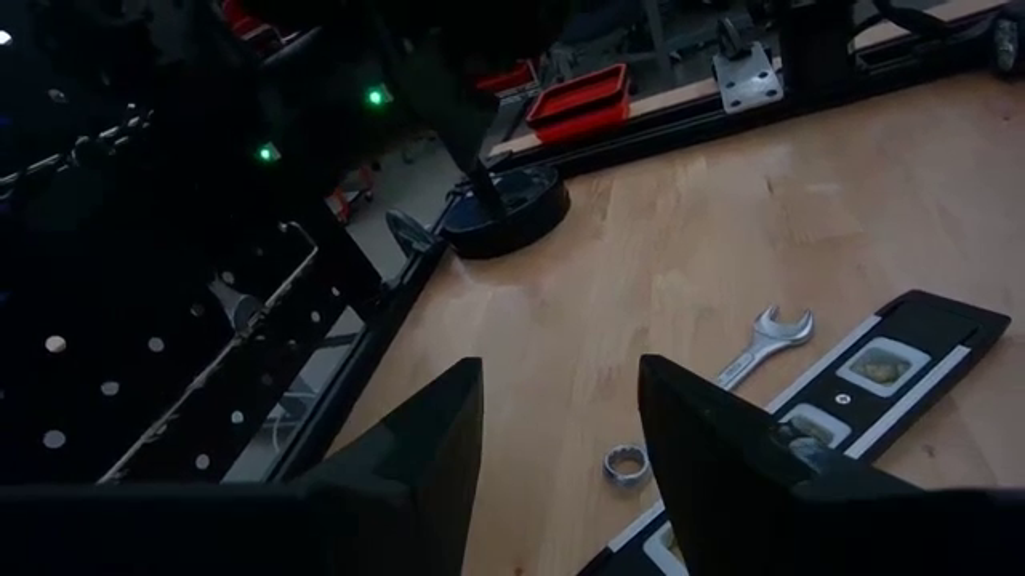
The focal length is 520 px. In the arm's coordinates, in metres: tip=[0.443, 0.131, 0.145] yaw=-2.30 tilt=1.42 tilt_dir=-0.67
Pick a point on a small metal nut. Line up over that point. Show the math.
Small metal nut: at (622, 464)
Going straight down, the gripper lands: below the picture
Gap right in the picture ~ -0.009 m
Gap up in the picture ~ 0.098 m
Picture right, in the arm's axes = (cos(yaw), sin(yaw)) = (cos(-2.30), sin(-2.30)) = (-0.666, -0.746)
Picture up, in the arm's axes = (-sin(yaw), cos(yaw)) = (0.746, -0.666)
Move = gap right * picture right + gap up * picture up = -0.009 * (-0.666, -0.746) + 0.098 * (0.746, -0.666) = (0.079, -0.059) m
Target = tip + move = (0.443, 0.131) + (0.079, -0.059) = (0.522, 0.072) m
Distance to move = sqrt(0.079**2 + (-0.059)**2) = 0.099 m
Already lined up (within 0.02 m)? 0.099 >= 0.02, so no
